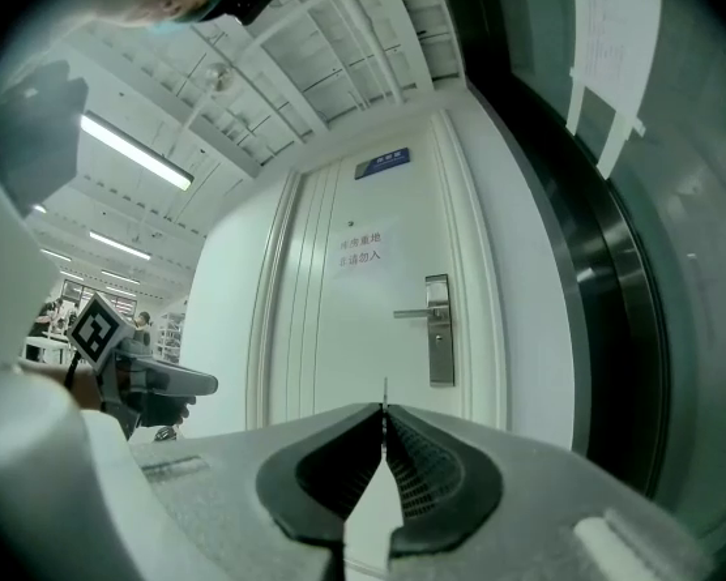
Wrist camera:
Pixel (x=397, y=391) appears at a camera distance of 549mm.
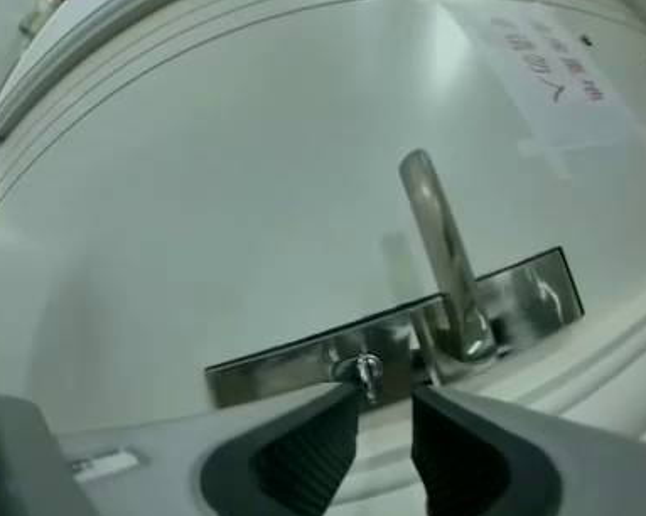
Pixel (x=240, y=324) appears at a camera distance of 205mm.
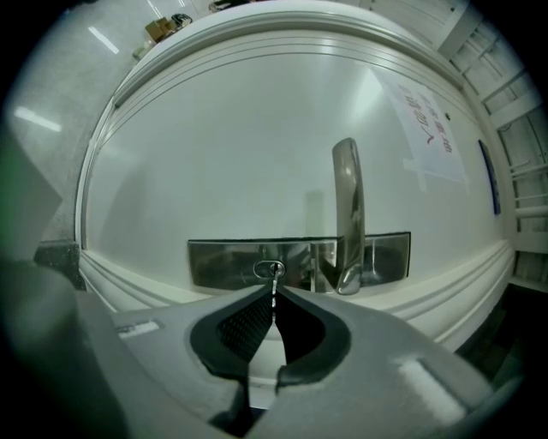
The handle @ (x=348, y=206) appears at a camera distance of 93mm.
